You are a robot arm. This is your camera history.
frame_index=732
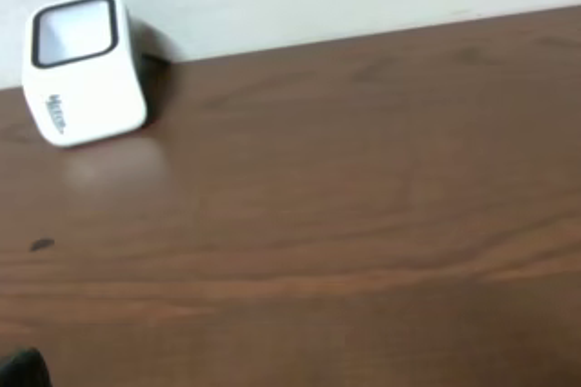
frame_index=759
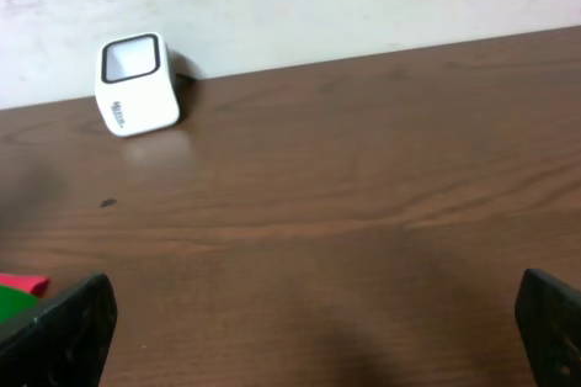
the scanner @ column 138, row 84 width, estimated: 0.090 m.
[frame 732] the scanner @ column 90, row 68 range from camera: 0.460 m.
